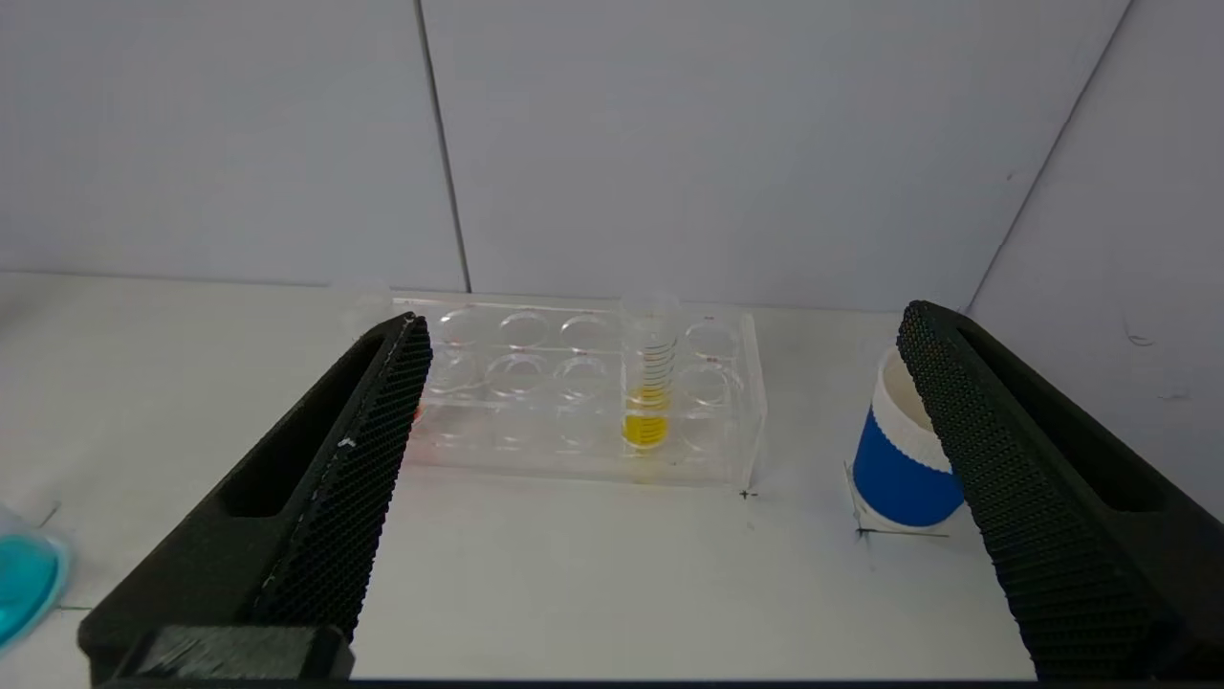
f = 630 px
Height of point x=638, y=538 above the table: 0 cm
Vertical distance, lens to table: 31 cm
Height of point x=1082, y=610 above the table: 24 cm
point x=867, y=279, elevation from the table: 3 cm
